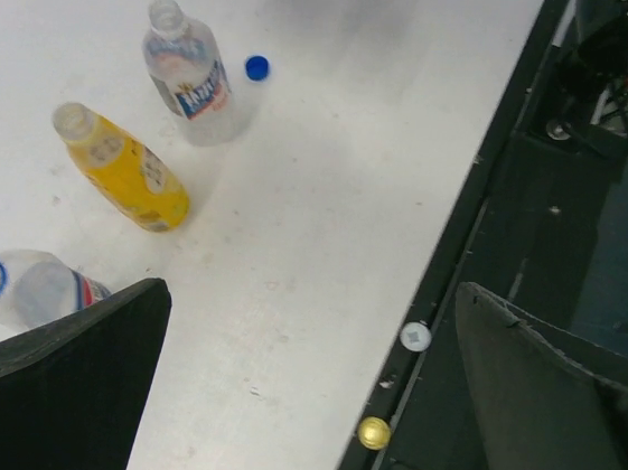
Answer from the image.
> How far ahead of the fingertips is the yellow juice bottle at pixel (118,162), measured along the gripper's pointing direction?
8.5 in forward.
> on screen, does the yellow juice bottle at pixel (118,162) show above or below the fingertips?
Above.
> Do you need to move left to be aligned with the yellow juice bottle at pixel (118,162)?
yep
